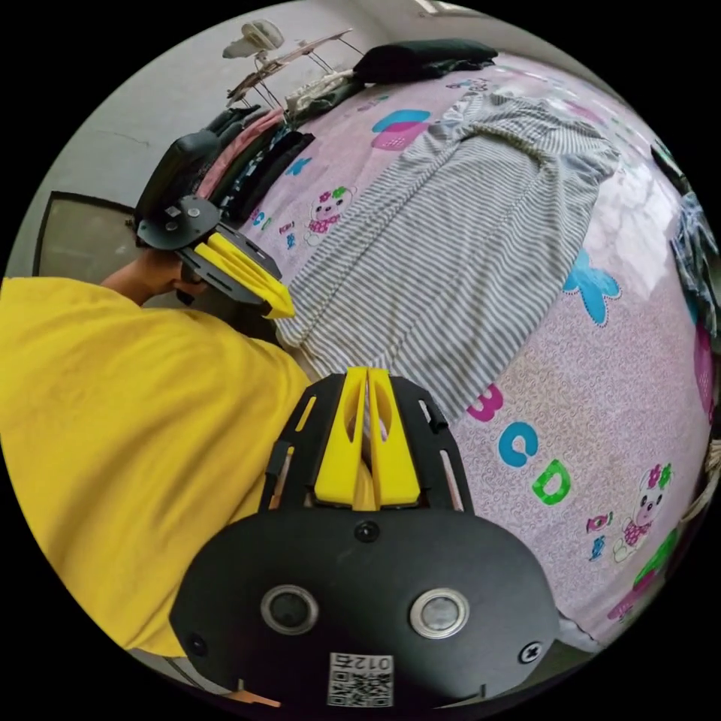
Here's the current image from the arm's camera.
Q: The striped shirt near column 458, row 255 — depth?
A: Around 0.209 m
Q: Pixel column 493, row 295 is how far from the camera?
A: Around 0.179 m
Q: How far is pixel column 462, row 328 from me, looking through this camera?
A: Around 0.192 m
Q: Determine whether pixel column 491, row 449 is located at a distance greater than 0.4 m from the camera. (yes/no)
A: No
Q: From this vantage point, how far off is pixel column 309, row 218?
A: Around 0.358 m
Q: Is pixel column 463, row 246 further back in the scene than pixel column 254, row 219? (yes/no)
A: No
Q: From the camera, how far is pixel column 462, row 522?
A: Around 0.044 m
